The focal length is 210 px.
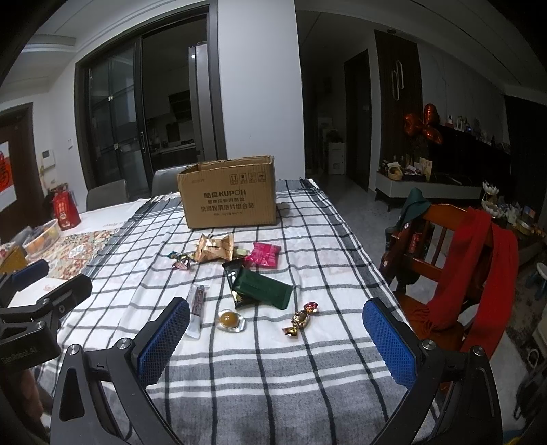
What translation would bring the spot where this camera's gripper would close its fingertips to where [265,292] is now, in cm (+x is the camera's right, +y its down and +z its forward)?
(-1.7, 4.8, 17.9)

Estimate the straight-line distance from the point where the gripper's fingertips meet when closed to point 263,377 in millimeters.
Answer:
150

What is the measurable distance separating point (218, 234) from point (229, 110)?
124.9 centimetres

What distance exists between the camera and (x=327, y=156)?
3440 millimetres

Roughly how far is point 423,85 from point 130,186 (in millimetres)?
3675

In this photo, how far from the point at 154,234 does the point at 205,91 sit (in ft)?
4.671

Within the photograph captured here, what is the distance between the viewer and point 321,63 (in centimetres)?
280.5

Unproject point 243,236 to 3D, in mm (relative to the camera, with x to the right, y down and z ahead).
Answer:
(-76, 1, 489)

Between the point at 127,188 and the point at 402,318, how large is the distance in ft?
3.925

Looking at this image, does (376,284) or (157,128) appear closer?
(376,284)

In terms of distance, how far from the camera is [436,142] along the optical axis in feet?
5.871

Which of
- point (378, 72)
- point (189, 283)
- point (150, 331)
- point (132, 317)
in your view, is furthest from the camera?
point (378, 72)

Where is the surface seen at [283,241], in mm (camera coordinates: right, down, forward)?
(15, 13, 457)

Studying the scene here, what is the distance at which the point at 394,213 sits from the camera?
2174 mm

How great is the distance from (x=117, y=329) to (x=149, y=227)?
400 mm

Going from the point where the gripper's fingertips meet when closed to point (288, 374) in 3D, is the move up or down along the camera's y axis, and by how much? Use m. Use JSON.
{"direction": "down", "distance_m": 0.125}

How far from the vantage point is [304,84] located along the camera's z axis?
3.094 meters

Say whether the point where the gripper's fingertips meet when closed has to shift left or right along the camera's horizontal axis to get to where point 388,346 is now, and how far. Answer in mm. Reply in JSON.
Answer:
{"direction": "right", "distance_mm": 49}

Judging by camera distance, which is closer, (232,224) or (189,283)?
(189,283)

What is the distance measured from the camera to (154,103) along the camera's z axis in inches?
109.95

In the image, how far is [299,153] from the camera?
153.3 cm

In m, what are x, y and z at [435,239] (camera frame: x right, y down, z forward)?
(1.554, 0.038, 1.640)

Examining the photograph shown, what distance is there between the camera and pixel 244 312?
29.6cm

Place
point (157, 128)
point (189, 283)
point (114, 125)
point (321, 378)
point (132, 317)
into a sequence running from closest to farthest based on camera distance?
point (321, 378), point (132, 317), point (189, 283), point (114, 125), point (157, 128)

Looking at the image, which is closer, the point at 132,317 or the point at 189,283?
the point at 132,317

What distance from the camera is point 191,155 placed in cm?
324.5

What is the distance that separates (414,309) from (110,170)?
2.456m
